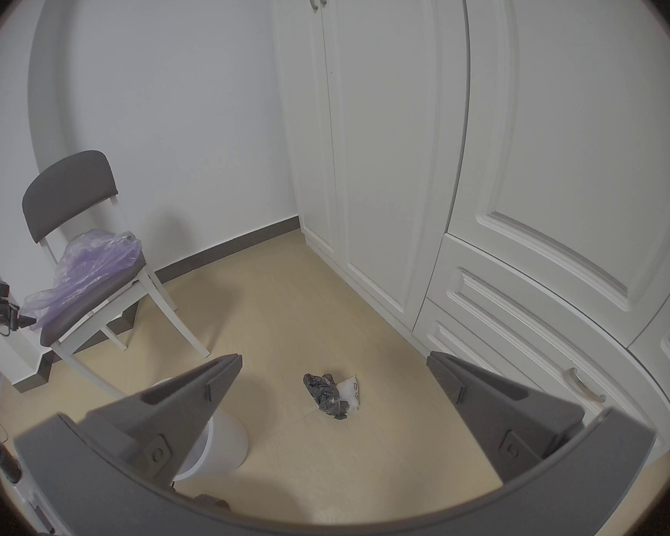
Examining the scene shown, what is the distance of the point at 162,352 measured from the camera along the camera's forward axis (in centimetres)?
62.8

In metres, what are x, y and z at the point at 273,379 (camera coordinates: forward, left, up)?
(0.580, 0.196, -0.359)

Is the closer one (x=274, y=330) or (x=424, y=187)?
(x=424, y=187)

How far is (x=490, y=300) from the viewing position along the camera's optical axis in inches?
12.46

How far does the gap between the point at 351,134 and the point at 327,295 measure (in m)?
0.61

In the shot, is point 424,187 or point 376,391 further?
point 376,391

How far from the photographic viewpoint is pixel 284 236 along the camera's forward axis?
1.25 meters

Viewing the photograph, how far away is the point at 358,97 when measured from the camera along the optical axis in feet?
1.23

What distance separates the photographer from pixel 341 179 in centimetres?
58.0

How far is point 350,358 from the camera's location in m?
0.63

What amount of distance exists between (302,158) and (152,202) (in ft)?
2.57

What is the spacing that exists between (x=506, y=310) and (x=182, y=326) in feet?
2.72

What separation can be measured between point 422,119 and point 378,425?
71.9cm

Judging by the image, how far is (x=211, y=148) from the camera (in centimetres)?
78.4

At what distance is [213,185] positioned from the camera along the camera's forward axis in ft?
2.91

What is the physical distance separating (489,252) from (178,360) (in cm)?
100.3

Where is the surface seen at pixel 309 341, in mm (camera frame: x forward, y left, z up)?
(686, 91, -262)

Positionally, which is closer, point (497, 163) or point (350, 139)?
point (497, 163)

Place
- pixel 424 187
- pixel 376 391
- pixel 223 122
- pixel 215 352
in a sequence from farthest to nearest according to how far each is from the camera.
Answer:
pixel 223 122
pixel 215 352
pixel 376 391
pixel 424 187

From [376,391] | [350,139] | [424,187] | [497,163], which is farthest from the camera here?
[376,391]

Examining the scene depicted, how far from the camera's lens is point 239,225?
107.9 centimetres

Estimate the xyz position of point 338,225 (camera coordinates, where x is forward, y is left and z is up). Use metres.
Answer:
(0.722, -0.012, 0.155)

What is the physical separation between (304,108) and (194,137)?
1.918ft
